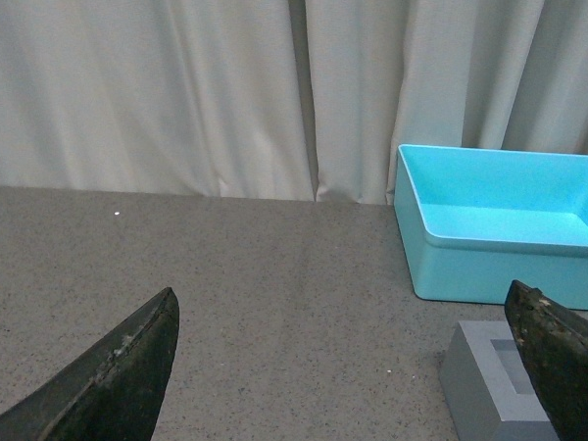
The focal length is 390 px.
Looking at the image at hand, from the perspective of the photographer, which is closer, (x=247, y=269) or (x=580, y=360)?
(x=580, y=360)

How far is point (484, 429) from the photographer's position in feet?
0.95

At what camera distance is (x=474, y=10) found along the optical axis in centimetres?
48.5

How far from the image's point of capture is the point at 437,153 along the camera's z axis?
604 millimetres

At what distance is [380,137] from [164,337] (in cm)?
57.0

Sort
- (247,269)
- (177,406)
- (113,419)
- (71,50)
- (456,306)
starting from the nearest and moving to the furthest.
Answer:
(113,419)
(177,406)
(456,306)
(247,269)
(71,50)

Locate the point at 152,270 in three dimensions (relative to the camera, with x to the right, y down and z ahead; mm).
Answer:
(-183, 65, 507)

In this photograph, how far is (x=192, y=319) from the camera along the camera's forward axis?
0.44 meters

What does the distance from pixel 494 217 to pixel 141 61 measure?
589mm

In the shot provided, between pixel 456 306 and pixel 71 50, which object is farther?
pixel 71 50

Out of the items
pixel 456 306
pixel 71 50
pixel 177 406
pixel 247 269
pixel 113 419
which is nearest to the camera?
pixel 113 419

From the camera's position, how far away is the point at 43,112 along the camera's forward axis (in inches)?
24.16

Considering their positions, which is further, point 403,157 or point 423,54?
point 403,157

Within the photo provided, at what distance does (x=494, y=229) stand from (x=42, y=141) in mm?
736

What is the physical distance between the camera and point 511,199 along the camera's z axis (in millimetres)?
638

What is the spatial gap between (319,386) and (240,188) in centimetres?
37.9

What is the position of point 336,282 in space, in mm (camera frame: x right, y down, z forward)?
(54, 79, 493)

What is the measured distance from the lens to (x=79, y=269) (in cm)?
50.7

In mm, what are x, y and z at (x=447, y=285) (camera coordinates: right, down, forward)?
(177, 75, 447)

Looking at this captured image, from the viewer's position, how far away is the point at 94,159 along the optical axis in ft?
2.13

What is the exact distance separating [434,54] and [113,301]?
1.678 feet

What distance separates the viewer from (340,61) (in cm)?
52.0

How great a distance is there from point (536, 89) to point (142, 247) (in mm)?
617
